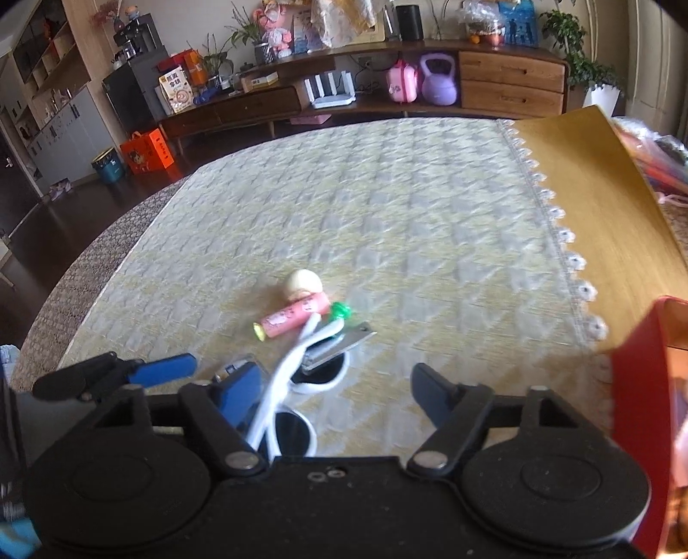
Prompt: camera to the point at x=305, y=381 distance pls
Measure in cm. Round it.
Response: That's 20 cm.

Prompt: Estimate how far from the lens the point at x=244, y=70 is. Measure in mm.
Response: Maybe 1554 mm.

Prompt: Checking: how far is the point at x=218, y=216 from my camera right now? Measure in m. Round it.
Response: Depth: 0.38 m.

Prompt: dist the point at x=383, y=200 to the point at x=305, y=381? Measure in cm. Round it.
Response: That's roughly 21 cm.

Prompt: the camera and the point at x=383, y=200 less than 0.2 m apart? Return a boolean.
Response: false

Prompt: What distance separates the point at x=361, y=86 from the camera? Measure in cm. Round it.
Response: Looks like 157 cm.

